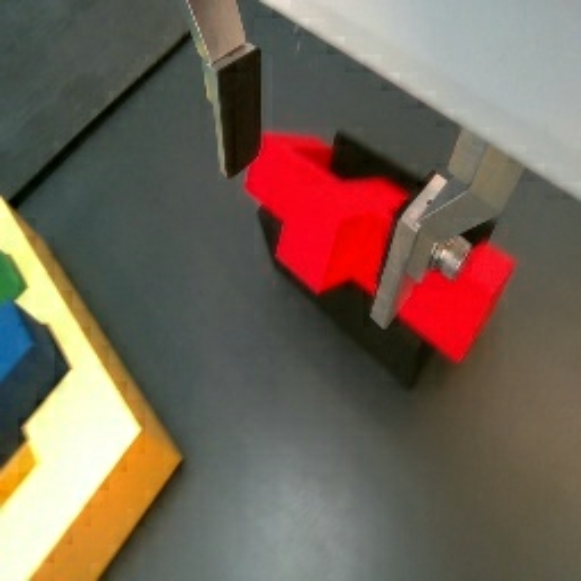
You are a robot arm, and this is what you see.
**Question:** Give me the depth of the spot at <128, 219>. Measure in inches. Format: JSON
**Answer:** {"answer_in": 13.1}

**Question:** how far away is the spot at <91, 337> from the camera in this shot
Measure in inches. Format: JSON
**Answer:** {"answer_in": 9.2}

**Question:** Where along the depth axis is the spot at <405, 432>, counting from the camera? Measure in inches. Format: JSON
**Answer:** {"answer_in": 8.2}

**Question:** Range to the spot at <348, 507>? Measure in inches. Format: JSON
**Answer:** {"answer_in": 7.8}

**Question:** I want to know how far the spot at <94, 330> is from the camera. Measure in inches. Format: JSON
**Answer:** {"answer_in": 10.1}

